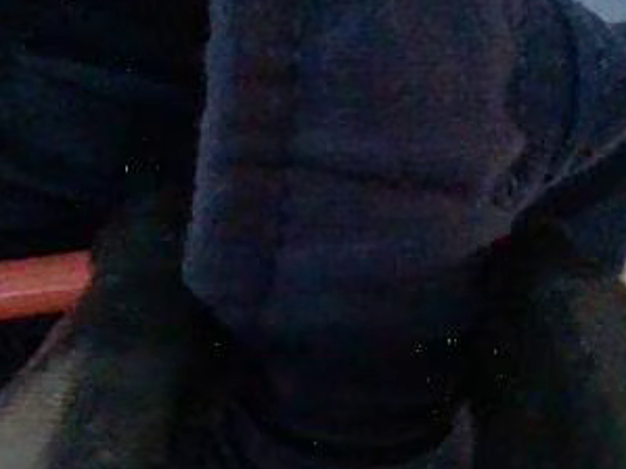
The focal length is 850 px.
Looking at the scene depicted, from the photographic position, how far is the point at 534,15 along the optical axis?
8.3 centimetres

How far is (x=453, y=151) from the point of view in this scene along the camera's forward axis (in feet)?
0.230

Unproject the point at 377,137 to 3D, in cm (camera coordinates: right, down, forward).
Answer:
(0.5, -0.8, 6.7)

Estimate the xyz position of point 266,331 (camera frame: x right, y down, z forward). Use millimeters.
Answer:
(-4, 8, 71)

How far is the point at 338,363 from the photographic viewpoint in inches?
3.03

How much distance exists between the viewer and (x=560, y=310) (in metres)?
0.074

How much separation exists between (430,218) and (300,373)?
0.019 meters

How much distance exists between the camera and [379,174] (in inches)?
2.68

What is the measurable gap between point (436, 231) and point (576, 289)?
0.048 feet

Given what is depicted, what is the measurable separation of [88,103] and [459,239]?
1.69 inches

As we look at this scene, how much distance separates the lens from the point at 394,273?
0.072m

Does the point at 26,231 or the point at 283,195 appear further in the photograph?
the point at 26,231

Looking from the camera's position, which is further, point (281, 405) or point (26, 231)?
point (26, 231)

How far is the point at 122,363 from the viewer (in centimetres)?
6.1

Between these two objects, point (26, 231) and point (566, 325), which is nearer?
point (566, 325)

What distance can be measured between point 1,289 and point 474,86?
59 mm

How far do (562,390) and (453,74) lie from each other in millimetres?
27

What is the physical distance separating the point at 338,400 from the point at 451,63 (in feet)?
0.109

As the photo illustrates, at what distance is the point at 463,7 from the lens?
71mm

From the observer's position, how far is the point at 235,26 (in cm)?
6.6

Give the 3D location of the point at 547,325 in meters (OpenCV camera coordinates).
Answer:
(0.020, 0.008, 0.073)
